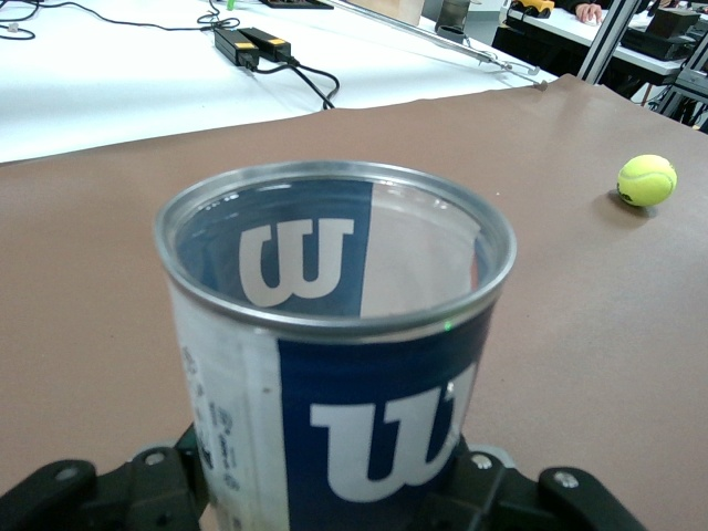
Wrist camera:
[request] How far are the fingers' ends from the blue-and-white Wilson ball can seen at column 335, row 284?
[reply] 5.9 cm
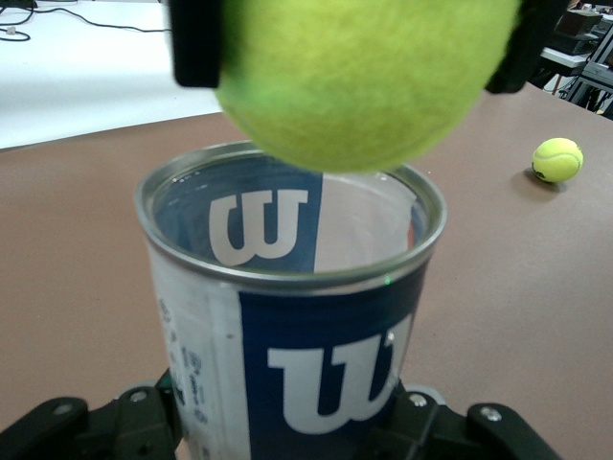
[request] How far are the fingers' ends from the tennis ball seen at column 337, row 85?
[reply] 13.2 cm
